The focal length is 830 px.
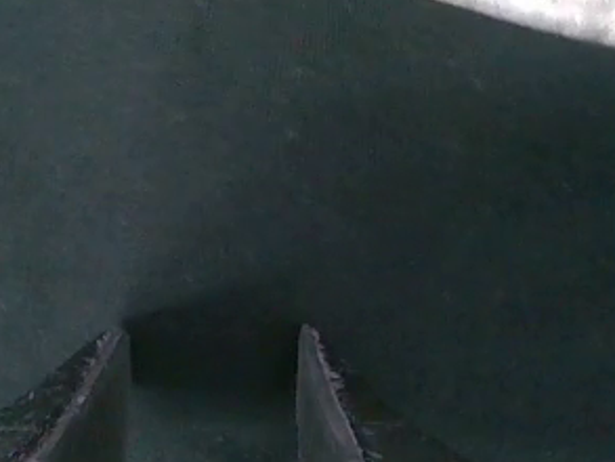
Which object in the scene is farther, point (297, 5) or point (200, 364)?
point (200, 364)

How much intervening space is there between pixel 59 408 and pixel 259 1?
0.070m

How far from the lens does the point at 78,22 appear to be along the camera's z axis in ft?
0.439

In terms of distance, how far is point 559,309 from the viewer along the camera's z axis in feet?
0.459

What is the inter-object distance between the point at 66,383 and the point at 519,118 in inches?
3.14

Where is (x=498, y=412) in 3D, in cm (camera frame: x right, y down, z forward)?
(3.3, 3.2, 14.8)

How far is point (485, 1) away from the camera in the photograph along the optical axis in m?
0.128

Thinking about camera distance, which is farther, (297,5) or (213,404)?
(213,404)

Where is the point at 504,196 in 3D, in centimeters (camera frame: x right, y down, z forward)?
(3.2, -0.6, 13.6)

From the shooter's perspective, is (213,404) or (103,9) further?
(213,404)

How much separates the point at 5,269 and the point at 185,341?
0.117 feet

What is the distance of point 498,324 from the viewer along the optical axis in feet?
0.467

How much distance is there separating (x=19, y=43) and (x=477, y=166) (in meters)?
0.078

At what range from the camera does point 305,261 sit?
5.62 inches

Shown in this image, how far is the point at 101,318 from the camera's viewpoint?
14.9 cm

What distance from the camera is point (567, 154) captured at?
0.437ft

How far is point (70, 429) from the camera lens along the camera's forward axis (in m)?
0.099

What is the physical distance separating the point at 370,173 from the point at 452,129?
1.5 centimetres

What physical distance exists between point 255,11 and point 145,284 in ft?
0.168

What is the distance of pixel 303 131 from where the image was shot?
0.136 m

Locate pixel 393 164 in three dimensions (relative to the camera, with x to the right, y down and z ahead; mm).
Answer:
(14, -11, 137)
